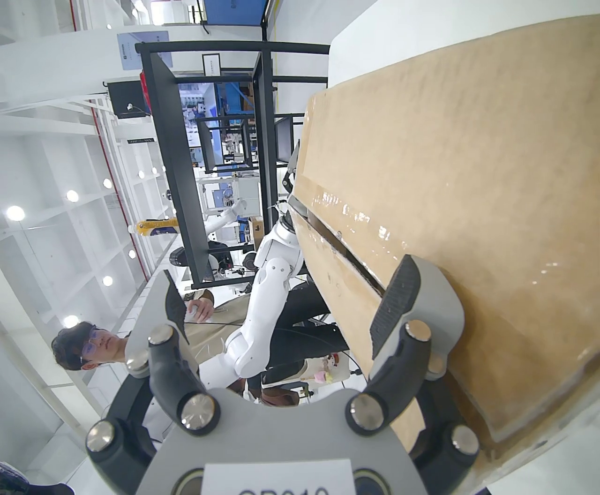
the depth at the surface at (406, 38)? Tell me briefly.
From the lens, the surface at (406, 38) is about 0.310 m away.

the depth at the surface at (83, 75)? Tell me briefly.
From the lens, the surface at (83, 75) is about 2.619 m away.

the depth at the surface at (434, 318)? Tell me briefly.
From the lens, the surface at (434, 318) is about 0.075 m away.

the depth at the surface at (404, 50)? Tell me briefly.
From the lens, the surface at (404, 50) is about 0.320 m away.

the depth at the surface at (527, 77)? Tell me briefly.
From the lens, the surface at (527, 77) is about 0.063 m away.

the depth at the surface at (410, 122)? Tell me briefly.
From the lens, the surface at (410, 122) is about 0.107 m away.

